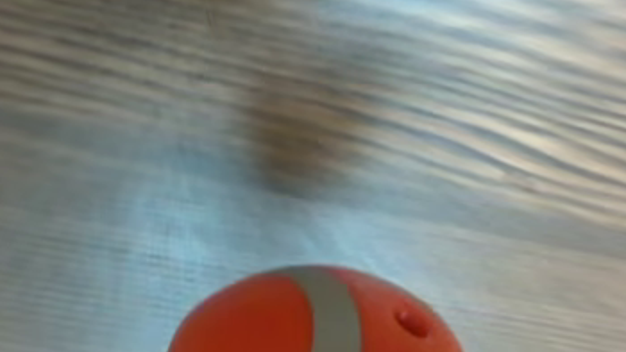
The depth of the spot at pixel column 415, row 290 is 6.1 inches.
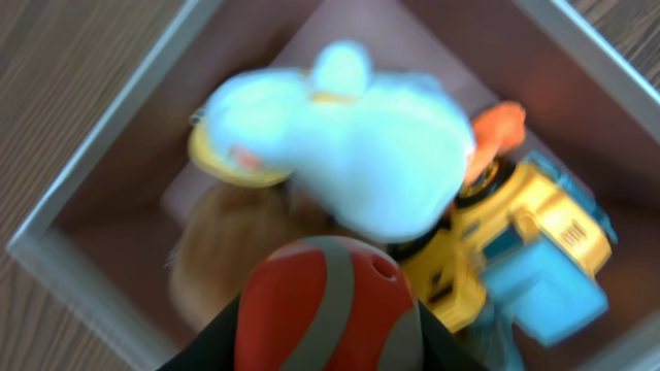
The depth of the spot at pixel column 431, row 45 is 7.3 inches.
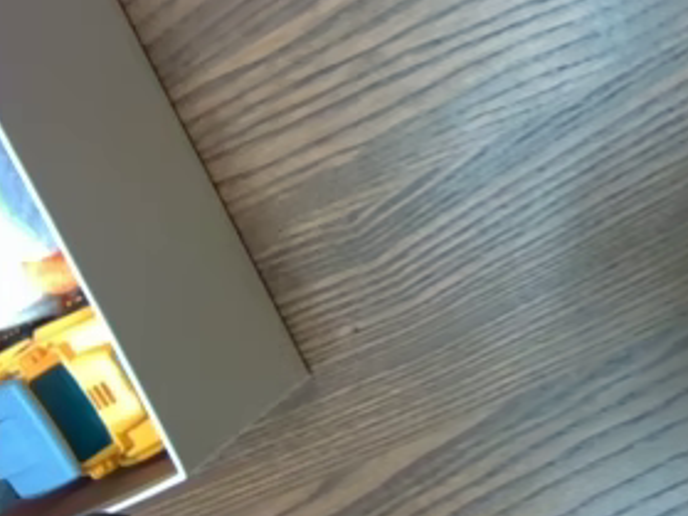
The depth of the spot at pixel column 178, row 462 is 9.5 inches.
